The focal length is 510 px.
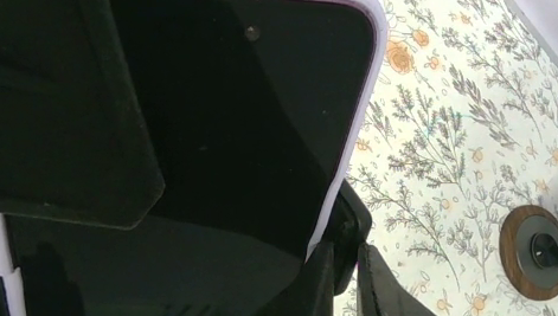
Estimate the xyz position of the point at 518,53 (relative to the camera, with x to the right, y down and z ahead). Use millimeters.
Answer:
(261, -115, 536)

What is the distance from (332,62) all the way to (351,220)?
0.049 metres

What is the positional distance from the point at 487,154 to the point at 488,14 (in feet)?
0.529

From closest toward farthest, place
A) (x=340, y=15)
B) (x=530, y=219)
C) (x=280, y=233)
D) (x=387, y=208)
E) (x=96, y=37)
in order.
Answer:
(x=96, y=37) < (x=340, y=15) < (x=280, y=233) < (x=387, y=208) < (x=530, y=219)

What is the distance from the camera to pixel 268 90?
10.3 centimetres

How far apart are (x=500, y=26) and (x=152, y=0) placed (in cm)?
53.6

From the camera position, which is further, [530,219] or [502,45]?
[502,45]

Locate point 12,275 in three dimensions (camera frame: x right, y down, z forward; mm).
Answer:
(-54, 24, 110)

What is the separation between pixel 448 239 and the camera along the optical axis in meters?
0.435

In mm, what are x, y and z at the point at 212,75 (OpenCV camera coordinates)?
(-12, -15, 97)

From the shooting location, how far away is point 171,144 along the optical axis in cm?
10.5

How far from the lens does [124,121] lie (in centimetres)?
8.8

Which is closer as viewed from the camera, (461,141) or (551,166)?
(461,141)

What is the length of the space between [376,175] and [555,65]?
295mm

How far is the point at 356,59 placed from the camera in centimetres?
10.5

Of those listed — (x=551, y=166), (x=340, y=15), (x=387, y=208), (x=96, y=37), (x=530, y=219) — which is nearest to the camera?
(x=96, y=37)

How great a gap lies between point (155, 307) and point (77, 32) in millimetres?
83

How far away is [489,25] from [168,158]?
0.511 m

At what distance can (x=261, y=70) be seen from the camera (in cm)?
9.9

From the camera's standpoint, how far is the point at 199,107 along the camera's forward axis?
0.330 feet

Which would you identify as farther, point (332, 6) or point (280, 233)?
point (280, 233)

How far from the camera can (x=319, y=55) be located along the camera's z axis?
0.101 meters

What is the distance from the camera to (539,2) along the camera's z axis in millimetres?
557
